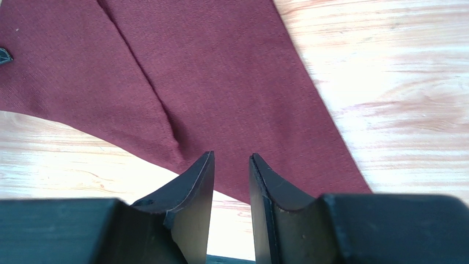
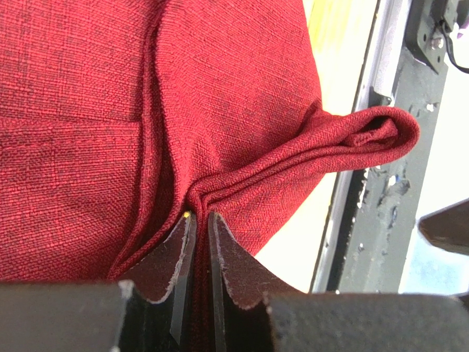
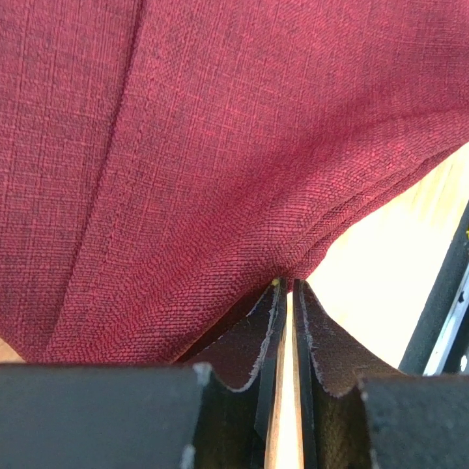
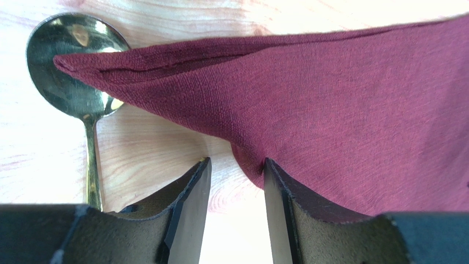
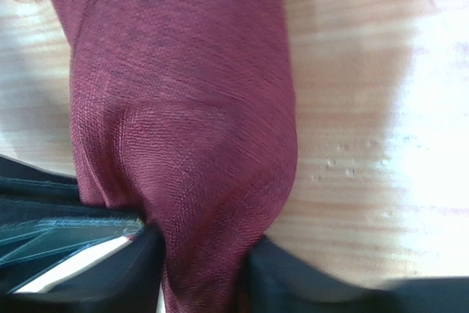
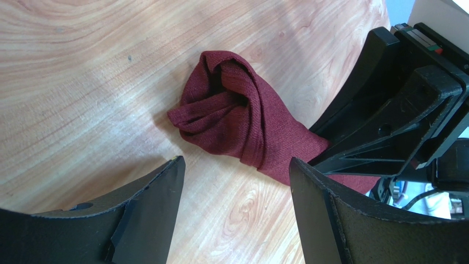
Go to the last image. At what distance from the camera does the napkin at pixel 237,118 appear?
Around 6.0 inches
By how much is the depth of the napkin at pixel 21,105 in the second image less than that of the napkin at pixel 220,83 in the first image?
4.9 inches
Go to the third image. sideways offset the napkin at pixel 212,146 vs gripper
1.0 inches to the left
